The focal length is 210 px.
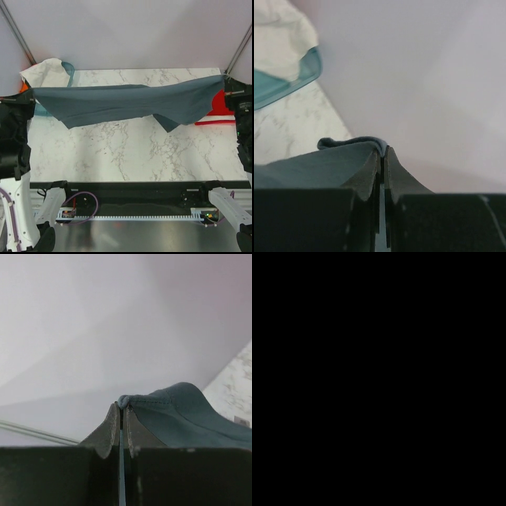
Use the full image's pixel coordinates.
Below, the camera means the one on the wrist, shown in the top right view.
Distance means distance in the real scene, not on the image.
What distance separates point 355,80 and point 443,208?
711 millimetres

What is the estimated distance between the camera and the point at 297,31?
611mm

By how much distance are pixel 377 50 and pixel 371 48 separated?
20 mm

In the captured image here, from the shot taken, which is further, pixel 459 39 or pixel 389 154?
pixel 459 39

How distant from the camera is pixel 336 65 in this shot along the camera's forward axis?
703mm

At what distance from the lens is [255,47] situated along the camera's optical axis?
54.2cm

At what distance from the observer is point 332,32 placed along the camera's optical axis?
0.640 m

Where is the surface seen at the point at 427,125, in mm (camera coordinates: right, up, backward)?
(171, 3, -748)

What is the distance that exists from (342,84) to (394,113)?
215 millimetres

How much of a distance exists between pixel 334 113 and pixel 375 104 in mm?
174

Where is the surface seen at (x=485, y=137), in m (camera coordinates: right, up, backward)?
(0.371, -0.040, -0.713)

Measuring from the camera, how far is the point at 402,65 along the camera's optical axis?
0.642 meters

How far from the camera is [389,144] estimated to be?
2.776 ft

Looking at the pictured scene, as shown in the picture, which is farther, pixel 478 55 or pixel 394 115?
pixel 394 115

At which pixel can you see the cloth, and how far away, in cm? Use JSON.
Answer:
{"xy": [314, 165], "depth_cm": 21.5}

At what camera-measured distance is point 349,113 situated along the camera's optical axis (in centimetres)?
80.7

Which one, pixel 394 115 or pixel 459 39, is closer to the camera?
pixel 459 39

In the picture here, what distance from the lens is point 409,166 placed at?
0.893 metres
